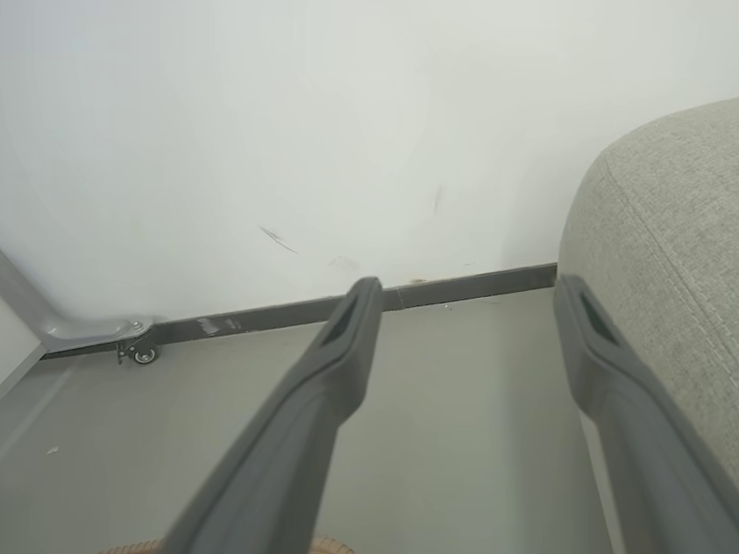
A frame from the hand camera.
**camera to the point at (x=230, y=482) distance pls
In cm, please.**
7 cm

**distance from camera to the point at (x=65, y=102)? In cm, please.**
67 cm

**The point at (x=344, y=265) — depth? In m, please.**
0.75 m

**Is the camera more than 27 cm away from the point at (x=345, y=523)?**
Yes

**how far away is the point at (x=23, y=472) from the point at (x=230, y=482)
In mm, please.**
885 mm

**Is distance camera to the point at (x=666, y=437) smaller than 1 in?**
No

